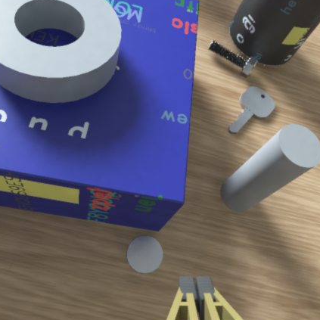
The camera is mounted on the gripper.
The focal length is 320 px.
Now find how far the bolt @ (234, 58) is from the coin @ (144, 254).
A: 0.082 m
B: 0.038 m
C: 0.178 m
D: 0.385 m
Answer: C
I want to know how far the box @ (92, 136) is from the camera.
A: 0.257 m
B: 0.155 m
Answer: B
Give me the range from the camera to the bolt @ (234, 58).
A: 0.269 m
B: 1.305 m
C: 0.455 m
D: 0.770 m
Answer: A
